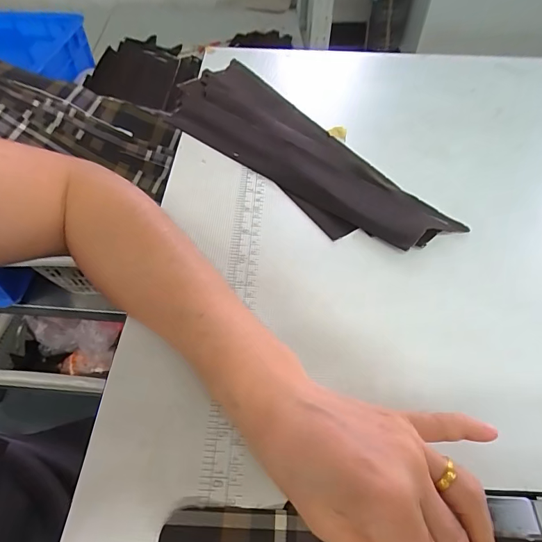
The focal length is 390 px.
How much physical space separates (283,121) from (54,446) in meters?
0.398

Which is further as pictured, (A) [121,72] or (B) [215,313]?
(A) [121,72]

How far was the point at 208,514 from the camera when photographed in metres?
0.198

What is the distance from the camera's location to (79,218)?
24.8cm

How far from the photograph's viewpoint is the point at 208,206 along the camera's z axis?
335mm

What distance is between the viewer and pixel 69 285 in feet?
1.751

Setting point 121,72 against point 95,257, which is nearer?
point 95,257

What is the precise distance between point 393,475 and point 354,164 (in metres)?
0.272

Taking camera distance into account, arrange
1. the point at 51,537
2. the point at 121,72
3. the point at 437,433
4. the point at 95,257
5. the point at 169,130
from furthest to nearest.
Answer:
the point at 121,72 > the point at 169,130 > the point at 51,537 > the point at 95,257 > the point at 437,433

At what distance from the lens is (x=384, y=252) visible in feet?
0.989

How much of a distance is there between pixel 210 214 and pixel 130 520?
220mm

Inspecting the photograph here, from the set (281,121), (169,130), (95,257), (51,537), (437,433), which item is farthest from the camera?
(169,130)

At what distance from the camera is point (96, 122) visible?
499mm

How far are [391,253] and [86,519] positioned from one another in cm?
25.5

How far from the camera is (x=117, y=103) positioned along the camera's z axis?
529 millimetres

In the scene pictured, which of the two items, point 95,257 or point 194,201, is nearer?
point 95,257

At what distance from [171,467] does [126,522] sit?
3.1cm

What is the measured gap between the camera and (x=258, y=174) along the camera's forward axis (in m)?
0.355

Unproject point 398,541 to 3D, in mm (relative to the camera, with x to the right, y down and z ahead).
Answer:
(51, 108, 154)

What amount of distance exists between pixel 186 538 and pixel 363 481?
0.322 feet

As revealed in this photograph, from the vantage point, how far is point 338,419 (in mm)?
184

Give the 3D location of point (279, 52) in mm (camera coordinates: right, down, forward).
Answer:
(11, -288, 511)

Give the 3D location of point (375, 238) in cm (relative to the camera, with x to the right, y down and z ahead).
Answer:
(8.4, -2.6, 31.1)
